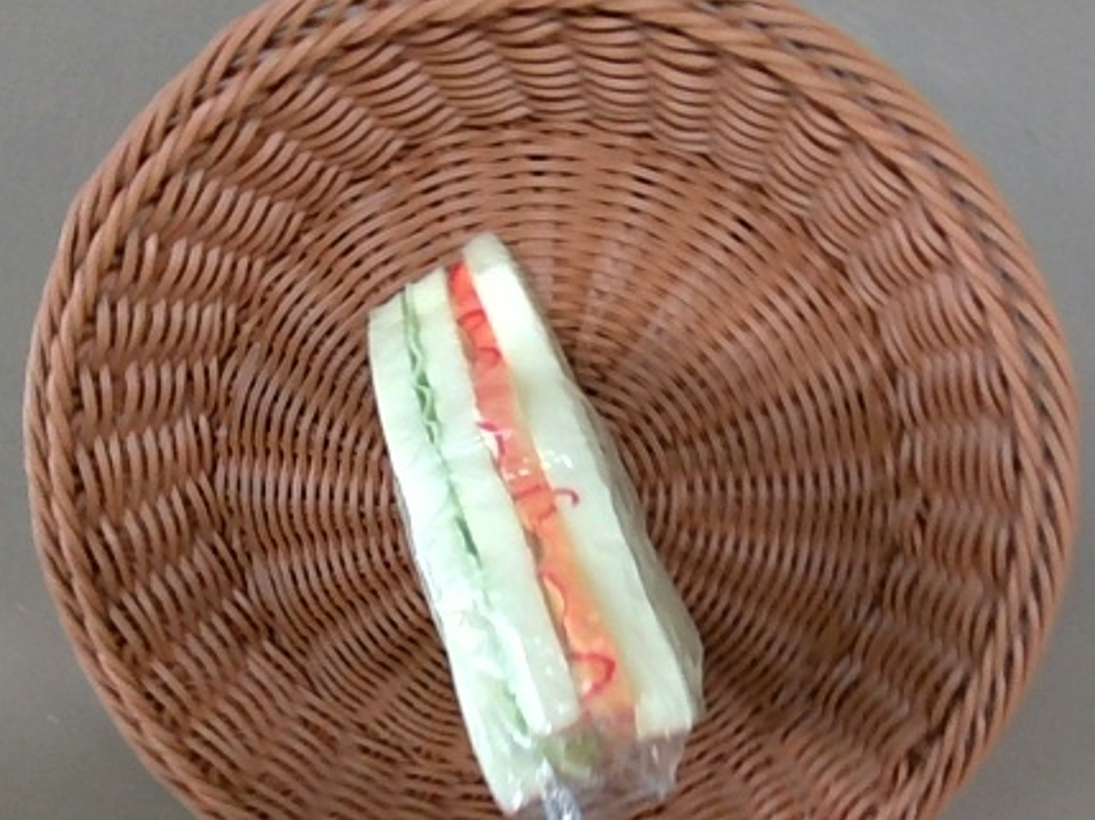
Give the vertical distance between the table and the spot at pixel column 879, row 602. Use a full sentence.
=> Relative to the table, the height of the spot at pixel column 879, row 602 is 1.6cm.
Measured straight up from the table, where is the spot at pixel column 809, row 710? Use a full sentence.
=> Measured up from the table, the spot at pixel column 809, row 710 is at 1.6cm.
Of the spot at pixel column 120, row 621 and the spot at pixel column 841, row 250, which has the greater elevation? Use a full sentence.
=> Of the spot at pixel column 120, row 621 and the spot at pixel column 841, row 250, the spot at pixel column 120, row 621 is higher.
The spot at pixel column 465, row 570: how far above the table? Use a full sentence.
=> The spot at pixel column 465, row 570 is 10.0cm above the table.
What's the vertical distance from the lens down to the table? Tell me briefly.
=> The camera is 31.9cm above the table.
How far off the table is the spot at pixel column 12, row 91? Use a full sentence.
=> Relative to the table, the height of the spot at pixel column 12, row 91 is 0.0cm.
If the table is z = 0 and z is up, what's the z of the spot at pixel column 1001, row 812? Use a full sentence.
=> Measured up from the table, the spot at pixel column 1001, row 812 is at 0.0cm.
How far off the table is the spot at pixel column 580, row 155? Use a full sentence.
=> Relative to the table, the height of the spot at pixel column 580, row 155 is 1.5cm.
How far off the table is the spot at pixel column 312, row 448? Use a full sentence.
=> Relative to the table, the height of the spot at pixel column 312, row 448 is 1.7cm.
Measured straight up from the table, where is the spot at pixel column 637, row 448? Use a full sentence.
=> Relative to the table, the height of the spot at pixel column 637, row 448 is 1.5cm.
